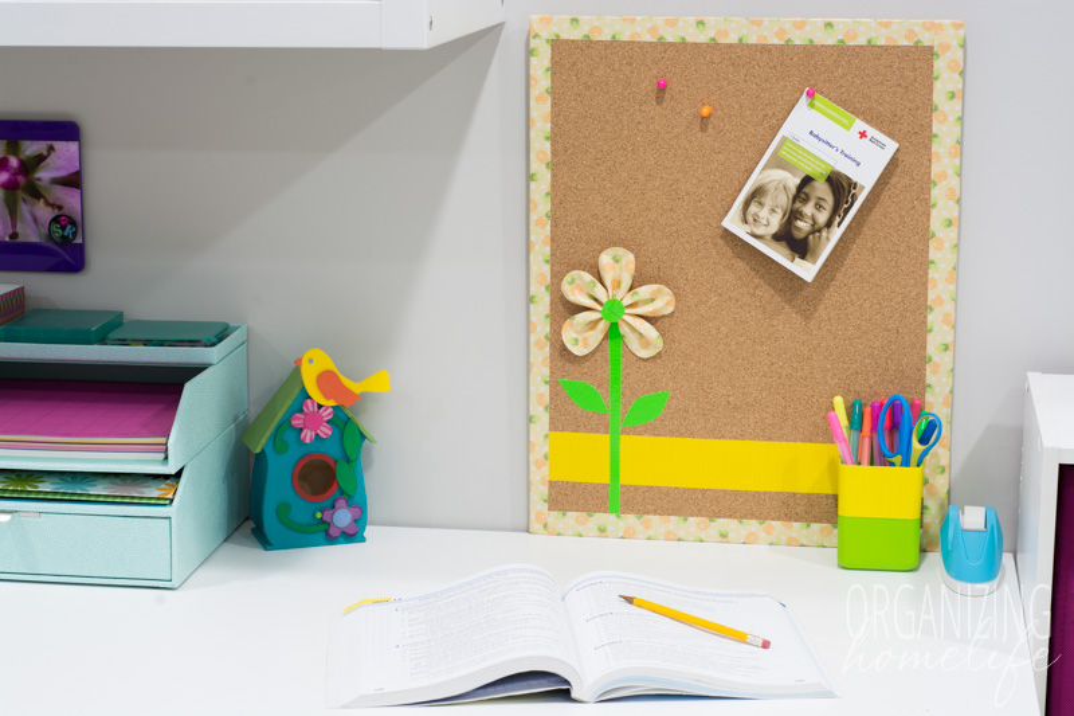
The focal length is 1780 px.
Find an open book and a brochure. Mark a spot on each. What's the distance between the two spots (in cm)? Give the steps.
Open book: at (564, 645), depth ≈ 155.5 cm
Brochure: at (810, 184), depth ≈ 176.8 cm
Gap in the image plane ≈ 49.0 cm
Depth gap = 176.8 - 155.5 = 21.3 cm
Distance = sqrt(gap in the image plane^2 + depth gap^2) = sqrt(49.0^2 + 21.3^2) = 53.4 cm
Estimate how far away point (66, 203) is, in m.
1.877
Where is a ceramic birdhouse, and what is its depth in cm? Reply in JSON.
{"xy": [306, 469], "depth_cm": 183.7}
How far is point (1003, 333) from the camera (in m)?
1.794
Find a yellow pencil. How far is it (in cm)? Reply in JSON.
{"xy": [697, 622], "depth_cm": 160.9}
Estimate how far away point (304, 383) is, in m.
1.807
